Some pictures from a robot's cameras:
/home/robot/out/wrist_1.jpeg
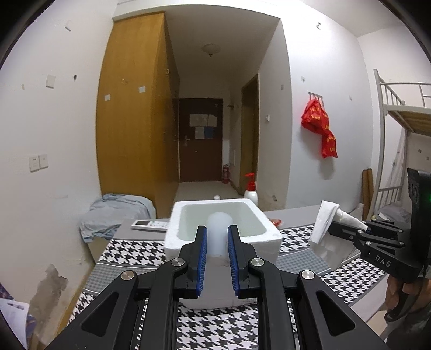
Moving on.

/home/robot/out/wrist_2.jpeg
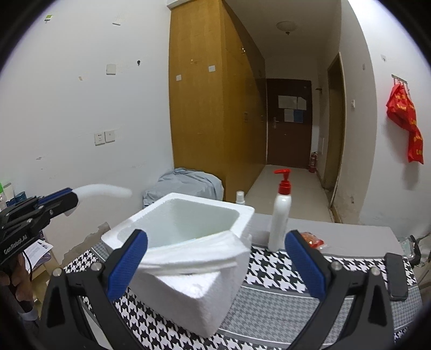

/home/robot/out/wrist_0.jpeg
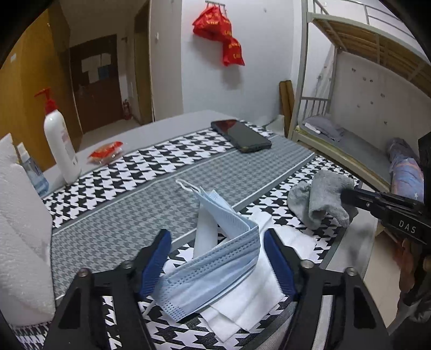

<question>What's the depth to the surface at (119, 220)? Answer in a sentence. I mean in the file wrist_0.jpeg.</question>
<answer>Measured from the camera, the surface at (119, 220) is 0.18 metres away.</answer>
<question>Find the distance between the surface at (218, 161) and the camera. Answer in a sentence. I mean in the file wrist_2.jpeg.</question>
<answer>The surface at (218, 161) appears at a camera distance of 1.50 metres.</answer>
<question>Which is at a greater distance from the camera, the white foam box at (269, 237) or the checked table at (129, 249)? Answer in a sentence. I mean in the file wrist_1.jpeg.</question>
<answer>Of the pair the white foam box at (269, 237) and the checked table at (129, 249), the one farther out is the checked table.</answer>
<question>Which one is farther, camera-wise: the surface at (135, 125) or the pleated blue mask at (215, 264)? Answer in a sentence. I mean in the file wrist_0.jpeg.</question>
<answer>For the surface at (135, 125) versus the pleated blue mask at (215, 264), the deeper object is the surface at (135, 125).</answer>
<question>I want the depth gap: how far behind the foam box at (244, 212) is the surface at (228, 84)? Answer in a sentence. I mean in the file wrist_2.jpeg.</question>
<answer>The surface at (228, 84) is farther from the camera than the foam box at (244, 212) by 1.09 metres.</answer>
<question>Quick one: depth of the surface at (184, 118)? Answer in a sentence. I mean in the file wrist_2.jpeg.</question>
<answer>From the look of it, the surface at (184, 118) is 1.49 metres from the camera.</answer>
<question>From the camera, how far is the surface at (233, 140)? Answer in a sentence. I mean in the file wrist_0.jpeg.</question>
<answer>The distance from the camera to the surface at (233, 140) is 0.33 metres.</answer>
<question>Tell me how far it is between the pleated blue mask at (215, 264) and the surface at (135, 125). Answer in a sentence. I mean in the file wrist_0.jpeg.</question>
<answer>The pleated blue mask at (215, 264) and the surface at (135, 125) are 3.20 metres apart.</answer>
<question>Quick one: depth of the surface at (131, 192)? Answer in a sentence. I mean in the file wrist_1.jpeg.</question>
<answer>Seen from the camera, the surface at (131, 192) lies at a depth of 1.43 metres.</answer>
